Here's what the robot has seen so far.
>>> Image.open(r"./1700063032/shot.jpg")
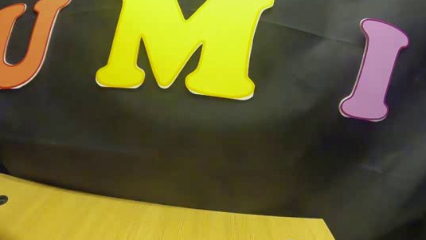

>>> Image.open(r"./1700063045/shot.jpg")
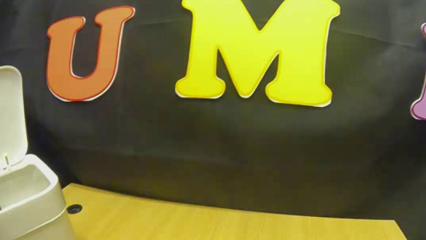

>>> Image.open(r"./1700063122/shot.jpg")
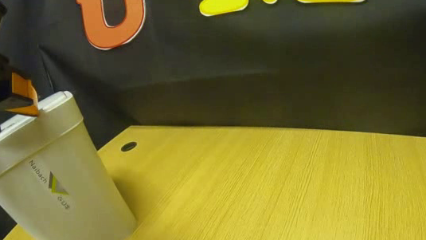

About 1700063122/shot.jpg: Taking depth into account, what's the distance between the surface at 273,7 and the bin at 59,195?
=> 21.0 inches
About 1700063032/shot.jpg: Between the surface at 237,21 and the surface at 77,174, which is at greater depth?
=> The surface at 77,174
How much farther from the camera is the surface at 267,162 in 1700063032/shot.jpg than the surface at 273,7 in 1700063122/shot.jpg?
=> 4.9 inches
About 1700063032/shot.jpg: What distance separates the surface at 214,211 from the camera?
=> 25.2 inches
